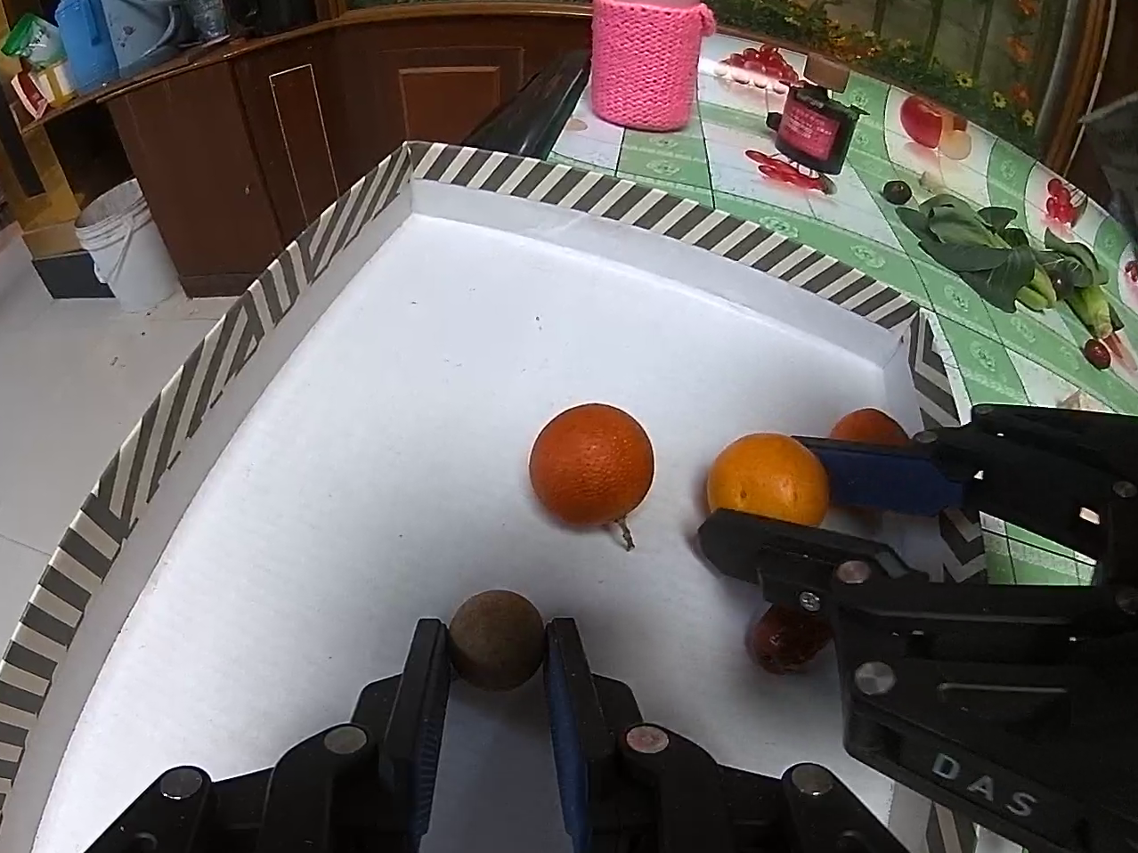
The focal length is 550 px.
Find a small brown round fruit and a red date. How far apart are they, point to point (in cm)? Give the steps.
Small brown round fruit: at (499, 630), depth ≈ 11.1 cm
Red date: at (785, 638), depth ≈ 11.8 cm
Gap across the image ≈ 7.1 cm
Depth gap = 11.8 − 11.1 = 0.7 cm
Distance = √(gap across the image² + depth gap²) = √(7.1² + 0.7²) = 7.1 cm
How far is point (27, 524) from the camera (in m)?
1.025
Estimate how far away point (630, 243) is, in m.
0.196
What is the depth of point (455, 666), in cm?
11.5
